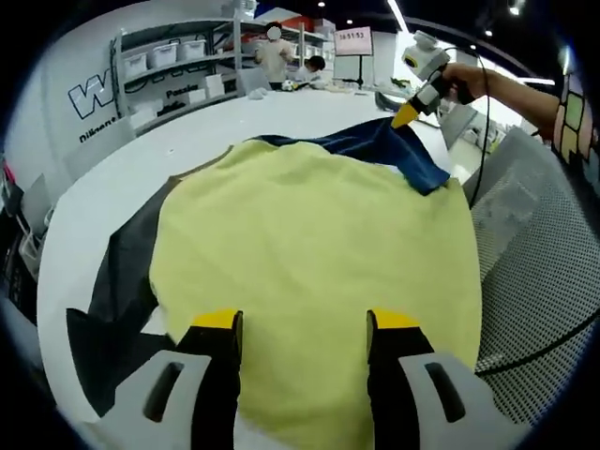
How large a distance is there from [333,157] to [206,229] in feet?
0.63

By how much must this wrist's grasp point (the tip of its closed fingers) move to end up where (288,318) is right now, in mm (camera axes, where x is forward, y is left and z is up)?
(4, 9, -15)

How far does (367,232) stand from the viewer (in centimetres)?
18.7

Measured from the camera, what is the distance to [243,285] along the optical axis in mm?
145

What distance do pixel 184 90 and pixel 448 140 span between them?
2.99 metres

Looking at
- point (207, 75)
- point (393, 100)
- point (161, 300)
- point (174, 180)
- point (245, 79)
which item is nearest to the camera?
point (161, 300)

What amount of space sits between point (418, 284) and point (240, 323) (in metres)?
0.14

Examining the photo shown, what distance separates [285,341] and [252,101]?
1.07 m

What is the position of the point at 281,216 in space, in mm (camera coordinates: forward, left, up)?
(204, 23, 9)

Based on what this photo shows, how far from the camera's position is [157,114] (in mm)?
1422

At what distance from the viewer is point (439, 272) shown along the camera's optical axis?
5.97 inches

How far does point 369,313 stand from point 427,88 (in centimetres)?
30.3

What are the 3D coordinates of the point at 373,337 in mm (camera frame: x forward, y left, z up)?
(81, -34, -54)

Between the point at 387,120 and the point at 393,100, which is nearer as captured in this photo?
the point at 387,120

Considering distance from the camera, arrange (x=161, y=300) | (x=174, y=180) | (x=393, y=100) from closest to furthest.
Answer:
(x=161, y=300) < (x=174, y=180) < (x=393, y=100)

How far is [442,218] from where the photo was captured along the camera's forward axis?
20.0 centimetres

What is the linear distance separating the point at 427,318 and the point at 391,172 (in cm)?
20.8

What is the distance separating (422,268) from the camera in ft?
0.51

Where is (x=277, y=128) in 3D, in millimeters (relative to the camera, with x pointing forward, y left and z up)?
(446, 65, 236)

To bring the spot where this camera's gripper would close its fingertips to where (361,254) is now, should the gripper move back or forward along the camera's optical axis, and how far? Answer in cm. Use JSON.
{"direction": "forward", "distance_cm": 4.4}

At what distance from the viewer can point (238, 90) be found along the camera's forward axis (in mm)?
2036

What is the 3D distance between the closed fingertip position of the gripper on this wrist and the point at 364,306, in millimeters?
49

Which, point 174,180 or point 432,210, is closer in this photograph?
point 432,210

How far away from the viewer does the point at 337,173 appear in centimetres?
25.9

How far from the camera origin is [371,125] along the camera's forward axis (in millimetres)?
292

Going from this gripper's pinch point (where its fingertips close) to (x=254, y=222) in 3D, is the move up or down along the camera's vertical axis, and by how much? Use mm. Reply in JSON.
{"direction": "up", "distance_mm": 53}

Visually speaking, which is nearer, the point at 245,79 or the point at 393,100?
the point at 393,100
